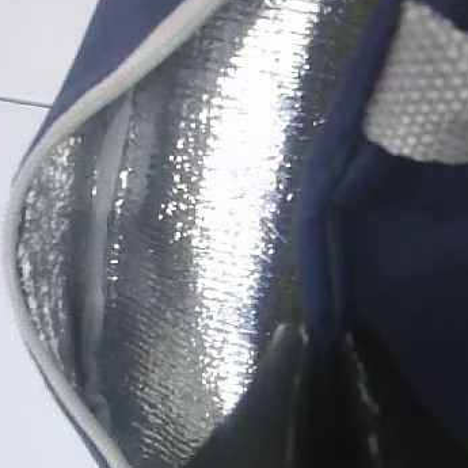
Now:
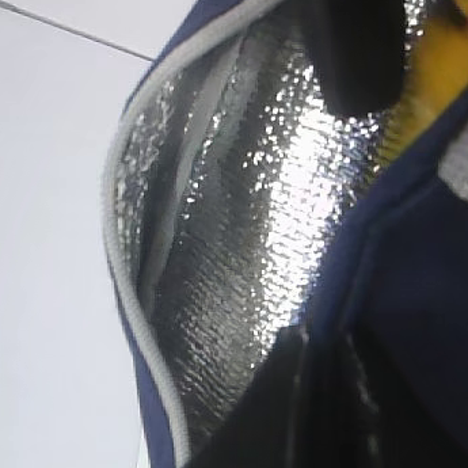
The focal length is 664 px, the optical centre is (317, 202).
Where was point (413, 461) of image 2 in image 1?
on the gripper
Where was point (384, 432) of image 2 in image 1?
on the gripper
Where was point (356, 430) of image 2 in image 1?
on the gripper
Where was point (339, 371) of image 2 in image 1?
on the gripper
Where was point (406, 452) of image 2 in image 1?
on the gripper
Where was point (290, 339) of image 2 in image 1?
on the gripper
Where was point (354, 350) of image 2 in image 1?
on the gripper
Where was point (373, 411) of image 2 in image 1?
on the gripper
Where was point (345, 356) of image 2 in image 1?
on the gripper
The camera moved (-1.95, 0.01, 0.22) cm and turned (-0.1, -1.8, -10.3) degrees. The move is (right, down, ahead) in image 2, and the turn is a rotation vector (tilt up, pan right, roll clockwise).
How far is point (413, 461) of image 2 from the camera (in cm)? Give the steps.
In image 1: it moves with the camera, so can't triangulate
Depth ≈ 7.6 cm
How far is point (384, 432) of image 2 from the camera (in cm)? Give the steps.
In image 1: it moves with the camera, so can't triangulate
Depth ≈ 8.2 cm
